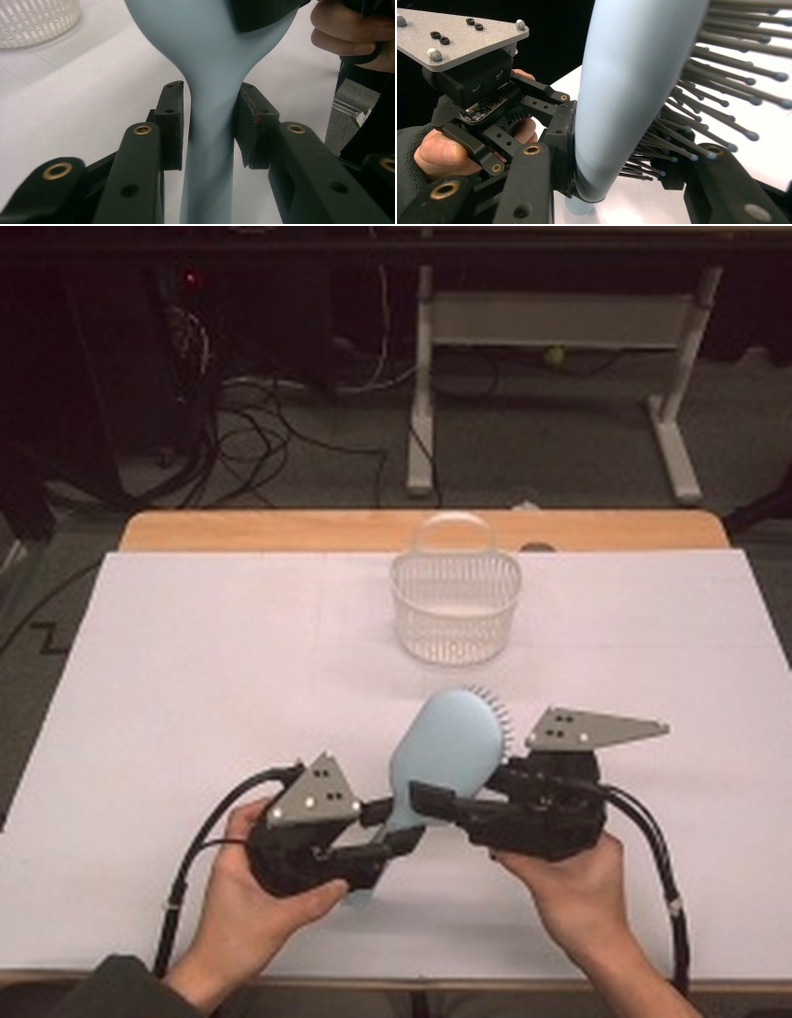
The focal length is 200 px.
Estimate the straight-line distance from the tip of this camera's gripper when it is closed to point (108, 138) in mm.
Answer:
111

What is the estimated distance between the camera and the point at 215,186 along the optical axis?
0.275ft

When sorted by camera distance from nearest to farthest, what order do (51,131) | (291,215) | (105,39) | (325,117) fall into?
1. (291,215)
2. (51,131)
3. (325,117)
4. (105,39)

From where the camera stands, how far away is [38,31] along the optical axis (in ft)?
0.73

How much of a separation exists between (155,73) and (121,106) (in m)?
0.06

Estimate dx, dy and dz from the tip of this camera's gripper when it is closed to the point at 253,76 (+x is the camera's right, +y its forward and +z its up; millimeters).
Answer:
(65, 142, 40)

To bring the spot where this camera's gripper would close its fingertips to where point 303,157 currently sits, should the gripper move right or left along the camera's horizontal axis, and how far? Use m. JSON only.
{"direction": "right", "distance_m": 0.027}

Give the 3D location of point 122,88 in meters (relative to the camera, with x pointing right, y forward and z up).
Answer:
(-0.078, 0.211, 0.024)

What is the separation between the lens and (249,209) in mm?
157

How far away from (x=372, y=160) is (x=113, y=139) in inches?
6.76

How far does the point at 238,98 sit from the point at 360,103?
60.12 inches

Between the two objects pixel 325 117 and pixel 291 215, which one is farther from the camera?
pixel 325 117

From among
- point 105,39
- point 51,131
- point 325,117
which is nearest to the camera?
point 51,131

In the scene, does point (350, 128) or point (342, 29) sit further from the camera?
point (350, 128)

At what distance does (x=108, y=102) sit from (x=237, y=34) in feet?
0.54

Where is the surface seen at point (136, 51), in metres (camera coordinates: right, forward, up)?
(-0.075, 0.247, 0.074)

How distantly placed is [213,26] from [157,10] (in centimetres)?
2.0

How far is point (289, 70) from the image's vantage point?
0.27 metres

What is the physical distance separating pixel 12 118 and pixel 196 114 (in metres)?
0.18

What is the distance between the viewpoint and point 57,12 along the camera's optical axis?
227 millimetres

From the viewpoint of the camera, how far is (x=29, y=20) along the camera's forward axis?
0.21 metres

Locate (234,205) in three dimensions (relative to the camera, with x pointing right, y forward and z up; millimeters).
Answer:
(29, 157, -73)

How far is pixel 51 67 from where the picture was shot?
0.21 metres

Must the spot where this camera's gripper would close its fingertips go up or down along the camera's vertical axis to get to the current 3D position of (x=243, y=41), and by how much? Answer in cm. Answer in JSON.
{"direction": "up", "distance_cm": 2.1}

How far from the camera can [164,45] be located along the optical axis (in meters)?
0.08

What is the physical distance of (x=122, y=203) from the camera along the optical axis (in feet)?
0.15

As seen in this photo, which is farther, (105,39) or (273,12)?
(105,39)
